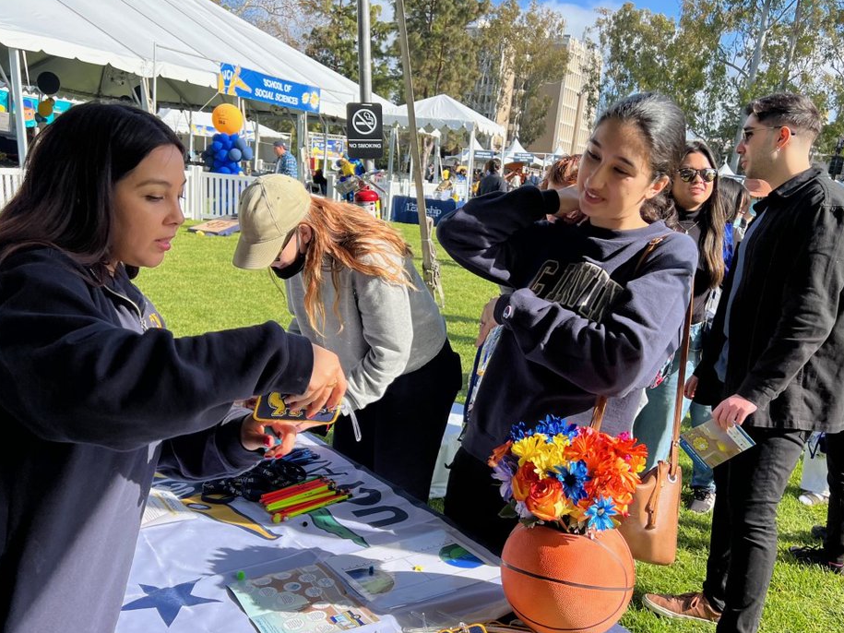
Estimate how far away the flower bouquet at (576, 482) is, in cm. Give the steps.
Edge pixels: (488, 462), (646, 462)
Actual size ≈ 35.4 cm
Size in the image = 646 - 488 = 158 px
Focal length ≈ 700 px
Depth = focal length · actual size / size in the image = 700 · 35.4 / 158 = 156.8 cm
